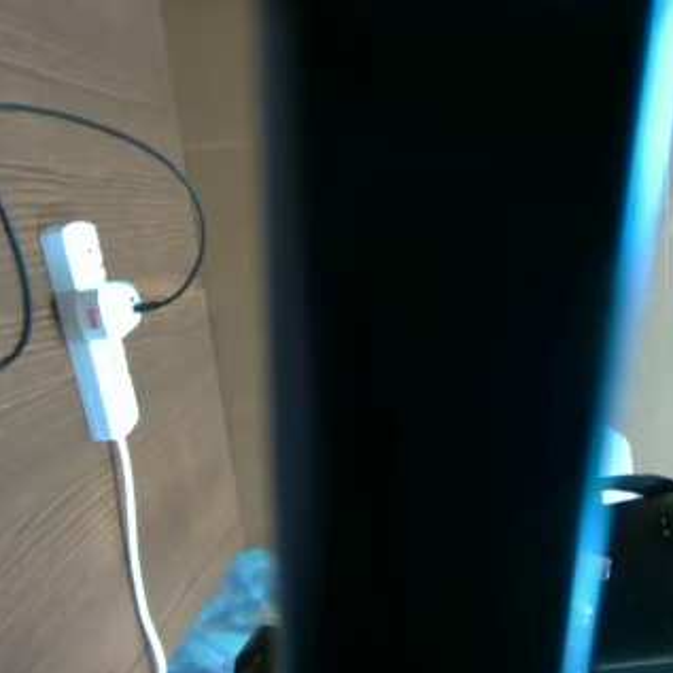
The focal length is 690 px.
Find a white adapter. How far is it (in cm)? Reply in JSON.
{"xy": [96, 300], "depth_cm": 61.1}
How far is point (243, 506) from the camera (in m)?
1.058
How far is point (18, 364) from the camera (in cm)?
56.5
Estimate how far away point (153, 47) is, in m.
0.865
